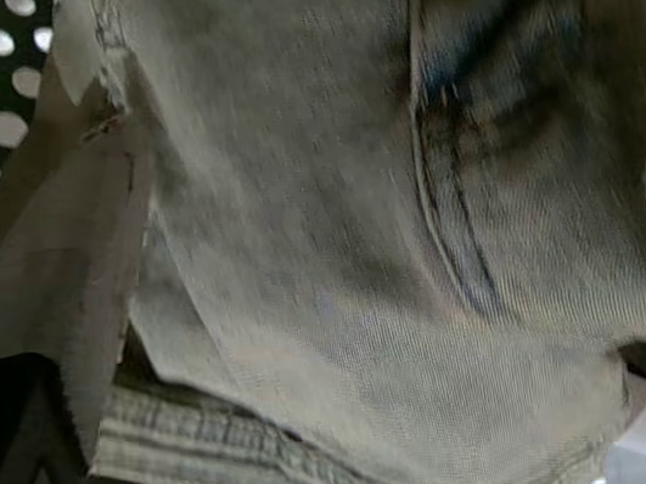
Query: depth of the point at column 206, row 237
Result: About 22 cm.
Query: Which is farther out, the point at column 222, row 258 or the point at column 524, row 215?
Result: The point at column 222, row 258.
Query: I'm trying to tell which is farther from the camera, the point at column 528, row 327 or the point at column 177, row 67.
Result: The point at column 177, row 67.
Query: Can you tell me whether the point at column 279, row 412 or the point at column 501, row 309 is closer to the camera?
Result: The point at column 501, row 309.
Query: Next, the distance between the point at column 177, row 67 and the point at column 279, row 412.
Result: About 11 cm.
